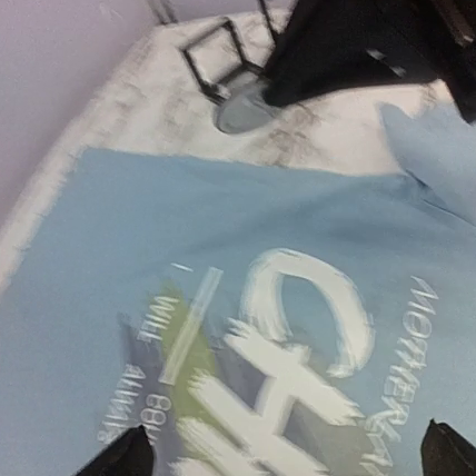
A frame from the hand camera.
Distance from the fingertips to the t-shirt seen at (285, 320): 16.2 cm.
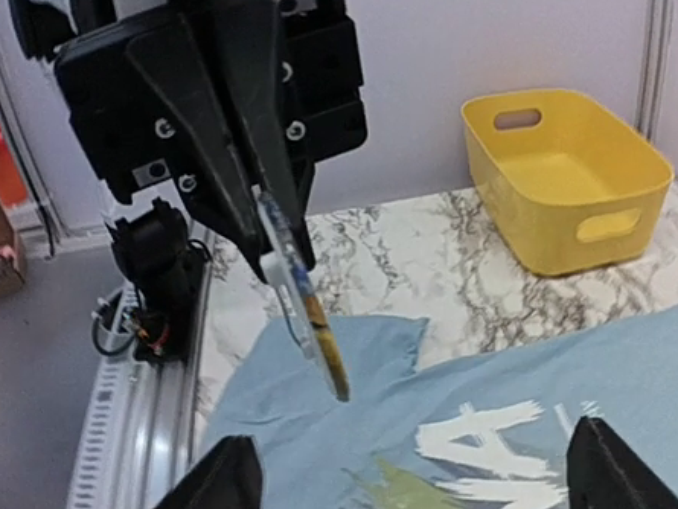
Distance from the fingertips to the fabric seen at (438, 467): 36.6 cm.
